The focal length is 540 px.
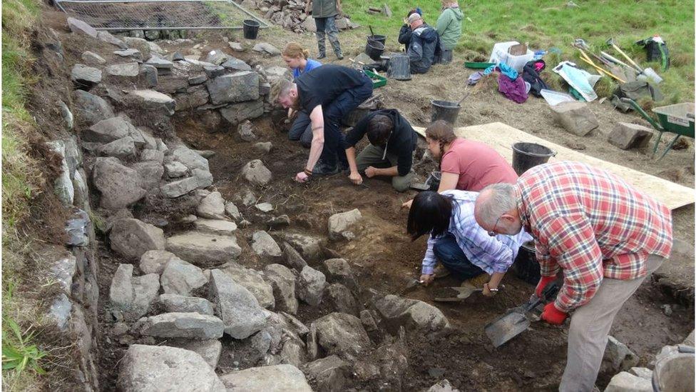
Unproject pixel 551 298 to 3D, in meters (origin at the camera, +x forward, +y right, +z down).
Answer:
(3.54, 1.35, 0.67)

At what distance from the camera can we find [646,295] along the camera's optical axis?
173 inches

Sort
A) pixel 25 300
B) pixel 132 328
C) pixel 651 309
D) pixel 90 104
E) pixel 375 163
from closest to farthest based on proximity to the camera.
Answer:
pixel 25 300 → pixel 132 328 → pixel 651 309 → pixel 90 104 → pixel 375 163

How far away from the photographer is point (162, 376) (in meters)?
2.33

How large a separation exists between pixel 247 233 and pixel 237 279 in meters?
1.14

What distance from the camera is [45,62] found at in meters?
4.32

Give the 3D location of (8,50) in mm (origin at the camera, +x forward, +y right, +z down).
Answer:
(3668, -2324, -997)

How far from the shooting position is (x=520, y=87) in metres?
9.18

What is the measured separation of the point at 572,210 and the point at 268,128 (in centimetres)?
532

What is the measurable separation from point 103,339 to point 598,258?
8.17ft

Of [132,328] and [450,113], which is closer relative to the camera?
[132,328]

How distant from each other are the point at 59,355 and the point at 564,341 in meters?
3.09

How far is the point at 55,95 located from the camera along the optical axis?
399 centimetres

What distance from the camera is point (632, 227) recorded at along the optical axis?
268 centimetres

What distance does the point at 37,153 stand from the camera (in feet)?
9.32

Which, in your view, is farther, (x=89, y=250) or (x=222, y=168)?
(x=222, y=168)

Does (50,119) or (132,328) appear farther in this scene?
(50,119)

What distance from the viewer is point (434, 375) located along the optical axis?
3420 millimetres

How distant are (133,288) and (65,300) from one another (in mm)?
902

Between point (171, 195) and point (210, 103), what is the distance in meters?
2.77

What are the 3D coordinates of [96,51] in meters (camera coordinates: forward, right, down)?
(6.45, -3.03, -1.73)

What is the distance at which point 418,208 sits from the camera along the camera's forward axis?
3625 millimetres

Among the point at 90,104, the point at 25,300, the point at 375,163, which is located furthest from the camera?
the point at 375,163
